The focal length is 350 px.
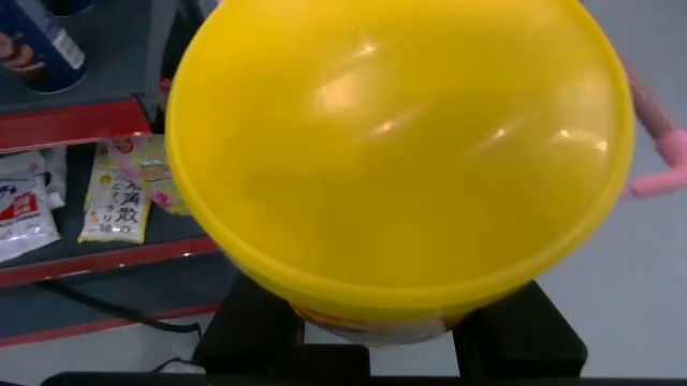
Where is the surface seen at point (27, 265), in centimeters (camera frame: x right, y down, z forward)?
(-65.6, 14.5, 73.5)

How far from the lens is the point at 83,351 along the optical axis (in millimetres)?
1089

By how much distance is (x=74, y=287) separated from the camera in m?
1.110

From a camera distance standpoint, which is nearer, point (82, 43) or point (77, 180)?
point (82, 43)

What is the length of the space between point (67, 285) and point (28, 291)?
113mm

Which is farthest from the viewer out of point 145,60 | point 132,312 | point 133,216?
point 132,312

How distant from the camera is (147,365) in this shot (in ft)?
3.524

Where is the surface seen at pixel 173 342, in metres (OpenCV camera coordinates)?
(-0.528, 0.462, 1.105)

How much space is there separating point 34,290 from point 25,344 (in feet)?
0.542

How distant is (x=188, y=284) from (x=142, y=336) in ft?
0.700

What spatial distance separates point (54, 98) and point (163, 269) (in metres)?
0.868

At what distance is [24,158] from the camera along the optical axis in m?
0.771

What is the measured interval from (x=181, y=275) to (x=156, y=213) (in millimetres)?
420

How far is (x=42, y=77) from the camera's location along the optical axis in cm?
35.9

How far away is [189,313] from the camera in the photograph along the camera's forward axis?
1.127 meters

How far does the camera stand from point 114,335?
110.7 cm

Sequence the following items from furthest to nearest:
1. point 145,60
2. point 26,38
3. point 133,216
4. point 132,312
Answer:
point 132,312
point 133,216
point 145,60
point 26,38

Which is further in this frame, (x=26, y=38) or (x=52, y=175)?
(x=52, y=175)

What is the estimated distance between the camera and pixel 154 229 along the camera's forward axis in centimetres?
76.4

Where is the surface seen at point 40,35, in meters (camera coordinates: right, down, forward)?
(-0.284, -0.151, 0.331)

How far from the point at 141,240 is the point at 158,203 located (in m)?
0.090

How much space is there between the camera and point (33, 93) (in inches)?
14.91
